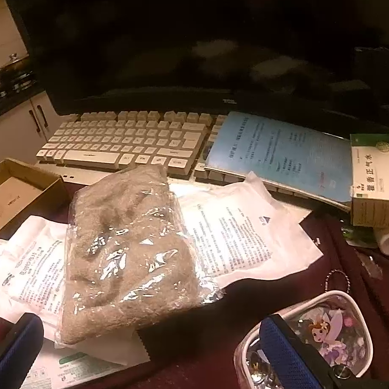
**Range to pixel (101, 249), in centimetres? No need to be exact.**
18 cm.

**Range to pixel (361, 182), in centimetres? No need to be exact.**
22 cm.

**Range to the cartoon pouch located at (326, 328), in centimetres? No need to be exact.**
15 cm.

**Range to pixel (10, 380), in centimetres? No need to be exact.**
5 cm.

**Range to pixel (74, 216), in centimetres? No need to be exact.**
22 cm.

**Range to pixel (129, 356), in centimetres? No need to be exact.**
16 cm.

